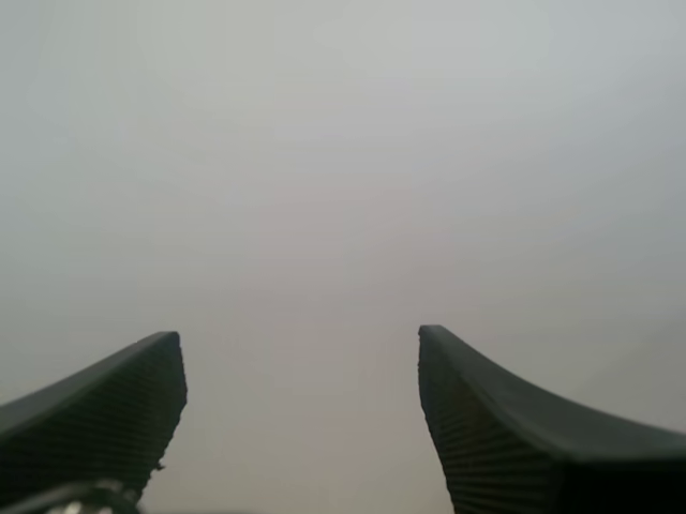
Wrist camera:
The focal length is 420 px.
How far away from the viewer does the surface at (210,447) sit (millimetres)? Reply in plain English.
The z-distance from the camera to the surface at (210,447) is 491mm.
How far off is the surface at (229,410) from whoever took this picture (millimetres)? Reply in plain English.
The range from the camera to the surface at (229,410) is 477mm.
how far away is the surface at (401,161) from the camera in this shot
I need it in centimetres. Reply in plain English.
Relative to the camera, the surface at (401,161) sits at a depth of 41.3cm.
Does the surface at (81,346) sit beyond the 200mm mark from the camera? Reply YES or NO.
YES
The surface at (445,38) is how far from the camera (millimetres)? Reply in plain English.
From the viewpoint of this photo, the surface at (445,38) is 394mm away.
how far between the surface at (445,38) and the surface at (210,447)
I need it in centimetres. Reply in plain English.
The distance separating the surface at (445,38) and the surface at (210,447) is roughly 51.4cm.
